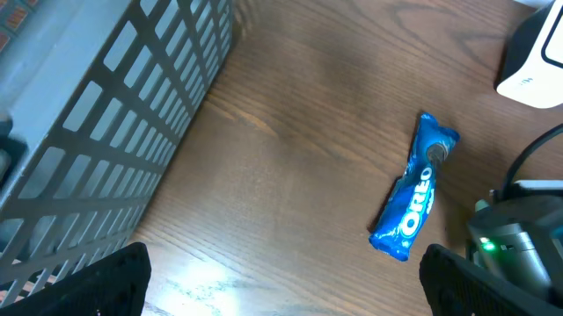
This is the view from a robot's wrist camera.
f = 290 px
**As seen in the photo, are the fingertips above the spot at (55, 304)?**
yes

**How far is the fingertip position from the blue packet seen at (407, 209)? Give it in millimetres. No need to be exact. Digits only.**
291

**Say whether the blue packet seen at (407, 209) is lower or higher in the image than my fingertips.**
higher

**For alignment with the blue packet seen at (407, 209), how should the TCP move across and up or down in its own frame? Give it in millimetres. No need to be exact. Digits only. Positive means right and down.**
[150, 133]

